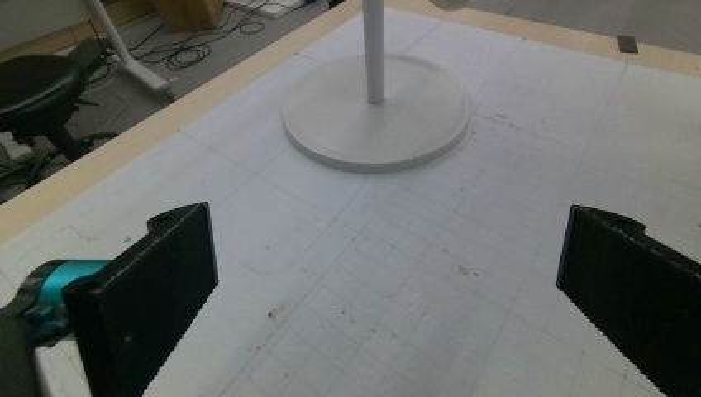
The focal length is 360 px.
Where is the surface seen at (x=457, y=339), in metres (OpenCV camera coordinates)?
(0.071, 0.094, 0.239)

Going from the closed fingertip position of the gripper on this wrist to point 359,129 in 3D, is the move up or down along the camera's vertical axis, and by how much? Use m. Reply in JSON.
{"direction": "up", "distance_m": 0.078}

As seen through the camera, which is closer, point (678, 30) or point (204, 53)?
point (678, 30)

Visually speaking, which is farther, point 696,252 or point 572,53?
point 572,53

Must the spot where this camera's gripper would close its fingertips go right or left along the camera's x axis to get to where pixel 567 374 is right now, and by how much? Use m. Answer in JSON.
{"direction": "right", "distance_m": 0.125}

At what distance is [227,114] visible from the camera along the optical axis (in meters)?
0.42

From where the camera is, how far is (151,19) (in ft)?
7.08

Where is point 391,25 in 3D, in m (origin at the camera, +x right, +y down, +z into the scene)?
(0.062, -0.264, 0.546)

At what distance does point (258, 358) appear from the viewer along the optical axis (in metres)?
0.24

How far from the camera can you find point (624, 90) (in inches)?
16.01

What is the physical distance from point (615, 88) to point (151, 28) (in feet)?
7.78

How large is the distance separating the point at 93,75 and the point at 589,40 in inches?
82.28

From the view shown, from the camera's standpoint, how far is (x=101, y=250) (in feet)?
1.00

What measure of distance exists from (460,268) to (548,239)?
0.08 m

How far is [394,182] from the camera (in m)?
0.34

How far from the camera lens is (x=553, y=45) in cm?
47.8

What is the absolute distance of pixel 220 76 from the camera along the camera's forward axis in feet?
1.64

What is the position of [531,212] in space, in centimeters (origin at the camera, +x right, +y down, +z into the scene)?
(15.3, 1.2, 30.3)

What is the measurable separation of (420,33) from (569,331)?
1.434 feet

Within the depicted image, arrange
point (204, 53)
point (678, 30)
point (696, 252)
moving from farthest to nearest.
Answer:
1. point (204, 53)
2. point (678, 30)
3. point (696, 252)

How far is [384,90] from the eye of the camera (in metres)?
0.41

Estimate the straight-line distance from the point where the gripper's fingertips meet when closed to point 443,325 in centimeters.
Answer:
16.4

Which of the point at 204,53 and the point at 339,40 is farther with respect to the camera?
the point at 204,53

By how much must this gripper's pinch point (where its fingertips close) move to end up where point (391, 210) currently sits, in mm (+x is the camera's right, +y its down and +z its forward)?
(26, 3, 200)

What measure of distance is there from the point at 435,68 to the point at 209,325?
1.213ft

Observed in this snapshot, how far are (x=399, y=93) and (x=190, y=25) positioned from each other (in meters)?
2.03

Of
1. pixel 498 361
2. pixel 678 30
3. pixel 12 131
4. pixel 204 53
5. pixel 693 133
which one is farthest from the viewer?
pixel 204 53
